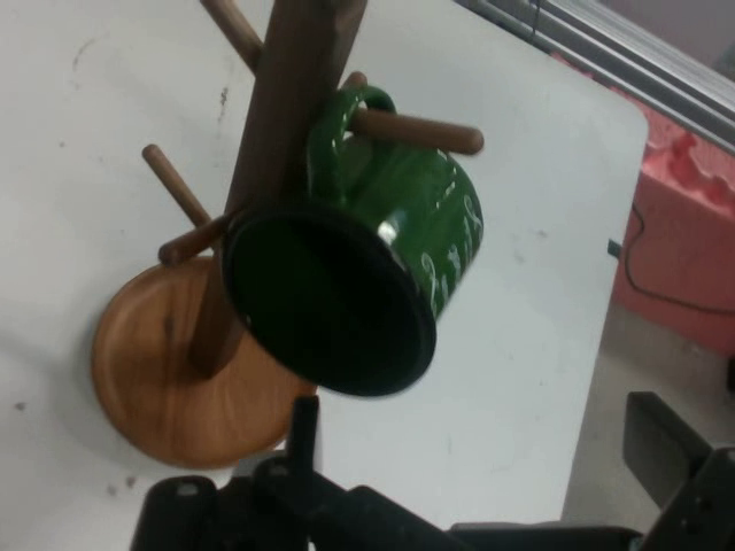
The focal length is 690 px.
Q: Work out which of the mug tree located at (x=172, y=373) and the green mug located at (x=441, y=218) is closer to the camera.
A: The green mug.
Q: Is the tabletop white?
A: Yes, it's white.
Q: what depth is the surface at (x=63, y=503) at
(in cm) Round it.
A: Approx. 42cm.
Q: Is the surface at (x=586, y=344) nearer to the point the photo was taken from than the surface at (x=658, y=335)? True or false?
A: True.
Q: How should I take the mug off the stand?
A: Hold the mug firmly and slide its handle off the free end of the peg without tipping the stand.
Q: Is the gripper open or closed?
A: The gripper is open.
